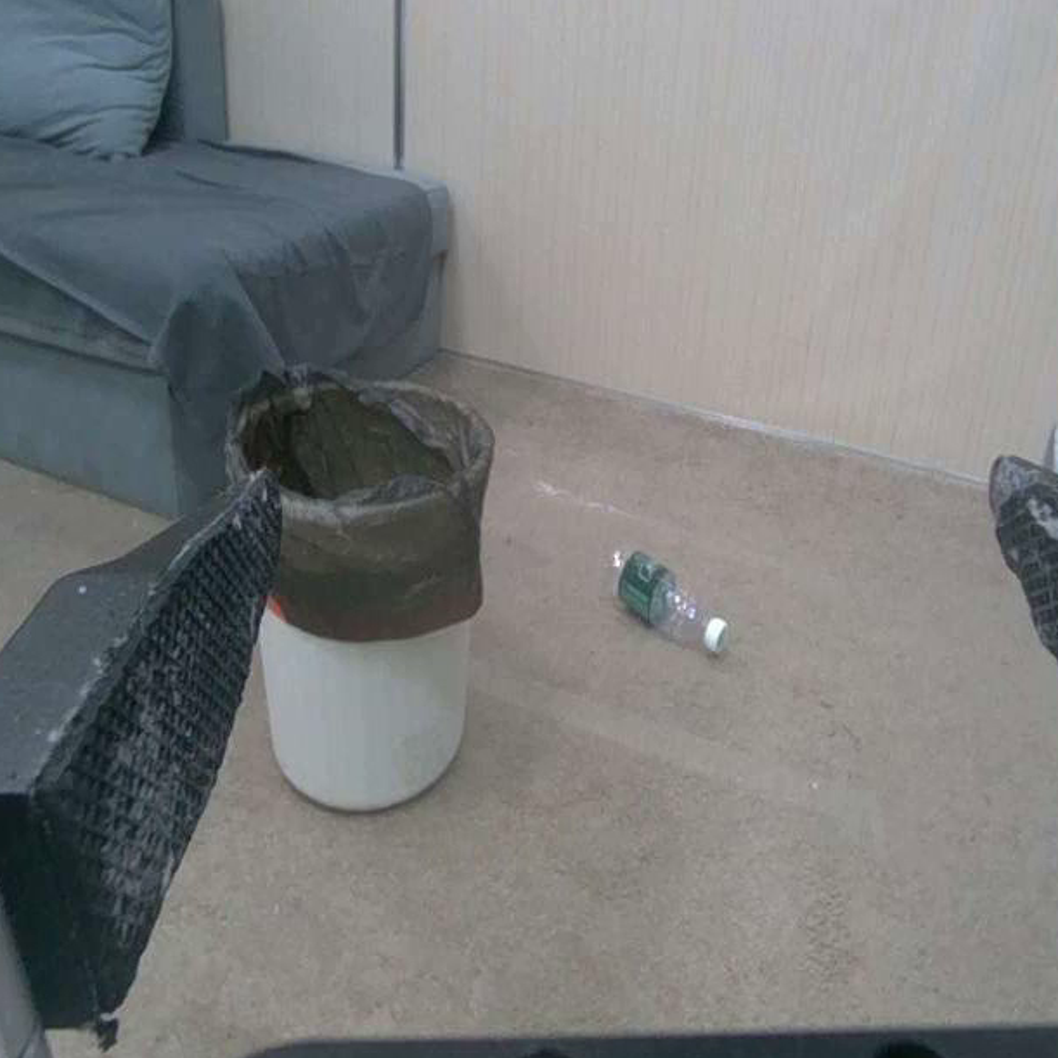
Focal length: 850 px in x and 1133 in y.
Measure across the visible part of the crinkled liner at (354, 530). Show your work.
True size ≈ 24.7 cm
Edge pixels: (346, 640), (365, 381)
Apparent size = √((365 − 346)² + (640 − 381)²) = 260 px
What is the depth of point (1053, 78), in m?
1.34
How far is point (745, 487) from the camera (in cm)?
146.1
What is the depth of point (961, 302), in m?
1.49
